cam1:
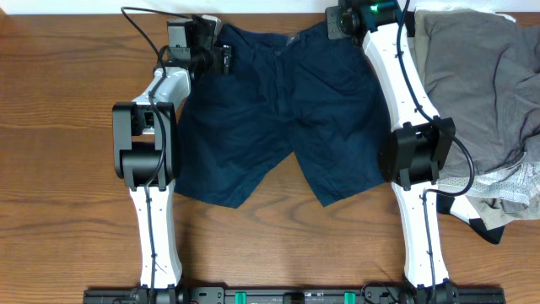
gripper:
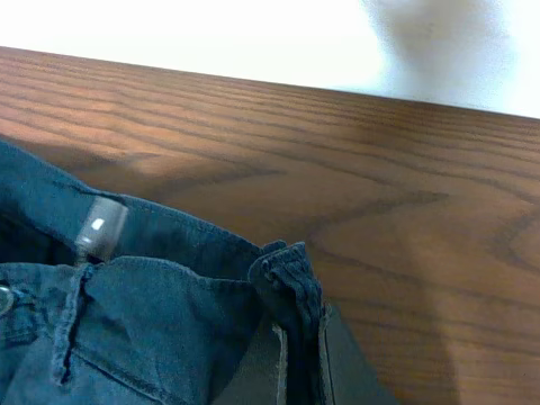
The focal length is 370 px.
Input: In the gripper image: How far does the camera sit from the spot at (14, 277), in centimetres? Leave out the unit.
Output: 20.6
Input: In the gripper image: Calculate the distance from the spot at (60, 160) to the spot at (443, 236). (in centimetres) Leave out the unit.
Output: 26.4
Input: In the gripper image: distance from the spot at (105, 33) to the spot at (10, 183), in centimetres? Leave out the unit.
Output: 11.6
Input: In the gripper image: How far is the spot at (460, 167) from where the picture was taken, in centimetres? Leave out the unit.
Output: 24.2
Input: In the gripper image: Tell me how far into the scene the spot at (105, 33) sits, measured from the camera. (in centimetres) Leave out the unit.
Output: 24.6
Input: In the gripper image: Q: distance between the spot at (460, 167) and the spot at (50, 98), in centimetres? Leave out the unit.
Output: 29.1
